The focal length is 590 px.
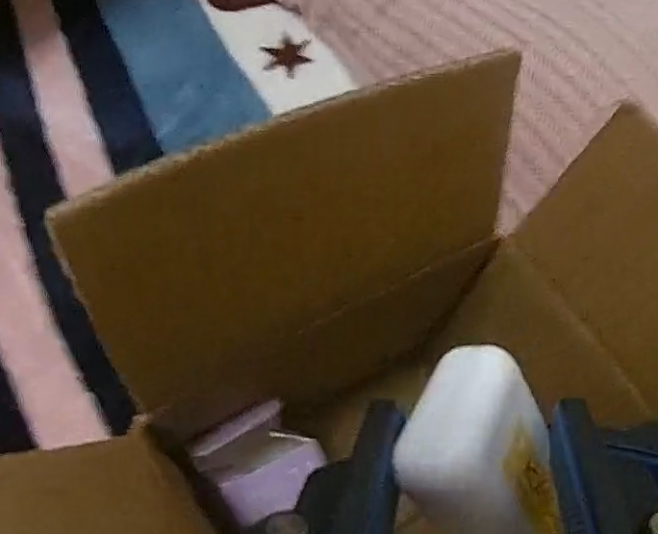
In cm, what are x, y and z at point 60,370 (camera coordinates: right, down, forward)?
(-13.2, 4.8, 26.2)

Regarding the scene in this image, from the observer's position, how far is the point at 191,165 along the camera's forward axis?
12.1cm

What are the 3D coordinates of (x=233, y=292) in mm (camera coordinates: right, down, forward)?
(-25, 6, 150)

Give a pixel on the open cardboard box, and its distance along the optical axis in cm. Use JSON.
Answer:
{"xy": [328, 229], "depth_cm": 15.5}

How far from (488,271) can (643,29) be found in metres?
0.205

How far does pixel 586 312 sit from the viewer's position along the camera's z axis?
6.94 inches

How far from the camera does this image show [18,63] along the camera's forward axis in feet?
1.139

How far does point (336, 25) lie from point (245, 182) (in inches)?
10.60

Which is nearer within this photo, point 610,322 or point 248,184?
point 248,184

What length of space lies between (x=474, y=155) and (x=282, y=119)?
6.5 centimetres

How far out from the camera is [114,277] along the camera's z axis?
125 millimetres

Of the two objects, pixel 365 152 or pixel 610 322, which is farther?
pixel 610 322

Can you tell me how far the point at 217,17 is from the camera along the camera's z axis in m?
0.382

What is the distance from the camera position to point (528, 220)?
18.4 centimetres

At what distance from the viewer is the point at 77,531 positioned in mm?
118

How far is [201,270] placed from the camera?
13.9 cm

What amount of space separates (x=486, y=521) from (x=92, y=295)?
9.3 cm

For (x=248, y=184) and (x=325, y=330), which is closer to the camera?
(x=248, y=184)
